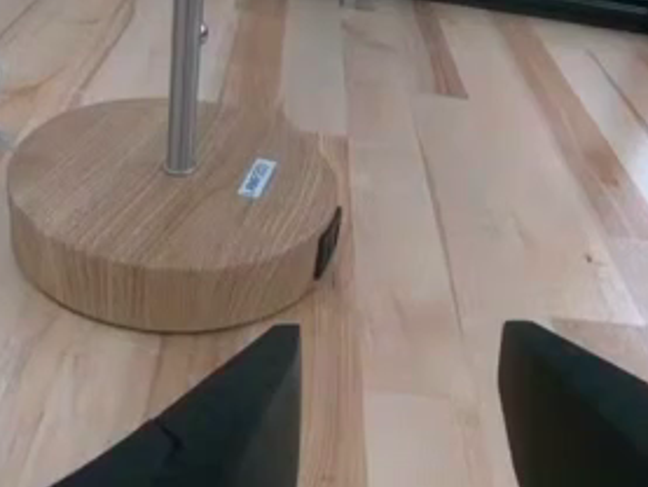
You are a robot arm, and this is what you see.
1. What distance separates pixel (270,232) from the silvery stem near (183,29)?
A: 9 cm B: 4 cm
A
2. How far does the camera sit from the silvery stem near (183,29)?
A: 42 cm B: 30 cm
B
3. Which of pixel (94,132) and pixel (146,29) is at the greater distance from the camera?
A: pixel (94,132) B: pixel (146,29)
B
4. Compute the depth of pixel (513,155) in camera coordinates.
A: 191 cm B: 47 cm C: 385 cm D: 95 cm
B
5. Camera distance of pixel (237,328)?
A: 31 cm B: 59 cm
A
